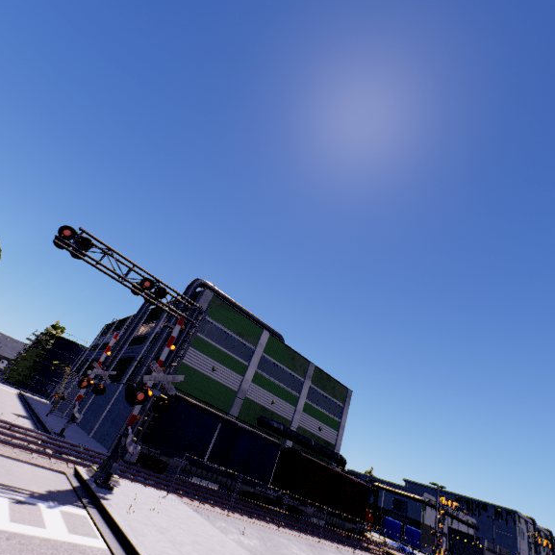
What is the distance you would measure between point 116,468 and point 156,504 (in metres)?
2.34

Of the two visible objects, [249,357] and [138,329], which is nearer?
[249,357]

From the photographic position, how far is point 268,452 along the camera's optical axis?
84.0ft

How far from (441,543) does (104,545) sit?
59.3 m

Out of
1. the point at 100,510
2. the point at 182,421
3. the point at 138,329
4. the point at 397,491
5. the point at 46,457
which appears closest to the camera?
the point at 100,510

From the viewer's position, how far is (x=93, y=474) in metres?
13.4

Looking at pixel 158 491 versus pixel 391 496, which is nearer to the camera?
pixel 158 491

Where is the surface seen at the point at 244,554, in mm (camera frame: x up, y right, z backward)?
(-10186, -1177, -11287)

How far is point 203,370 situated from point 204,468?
28.2 feet

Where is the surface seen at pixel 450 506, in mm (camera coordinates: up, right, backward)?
(-39661, 29694, -51750)

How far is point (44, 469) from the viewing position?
13.2m

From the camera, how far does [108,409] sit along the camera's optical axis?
98.9 ft

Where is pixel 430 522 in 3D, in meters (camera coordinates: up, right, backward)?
(-57.94, 35.80, -70.80)

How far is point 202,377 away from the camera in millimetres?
28641

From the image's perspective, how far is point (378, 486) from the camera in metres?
77.0

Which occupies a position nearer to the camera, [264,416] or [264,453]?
[264,453]

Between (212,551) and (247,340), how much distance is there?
73.9 ft

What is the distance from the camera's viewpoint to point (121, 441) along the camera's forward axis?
45.7 ft

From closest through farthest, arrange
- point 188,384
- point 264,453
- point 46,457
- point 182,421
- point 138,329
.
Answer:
point 46,457
point 182,421
point 264,453
point 188,384
point 138,329

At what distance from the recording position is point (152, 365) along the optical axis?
49.0 feet

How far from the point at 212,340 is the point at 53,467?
1702 centimetres

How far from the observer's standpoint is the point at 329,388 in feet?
128

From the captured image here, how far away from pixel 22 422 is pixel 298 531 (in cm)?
2145
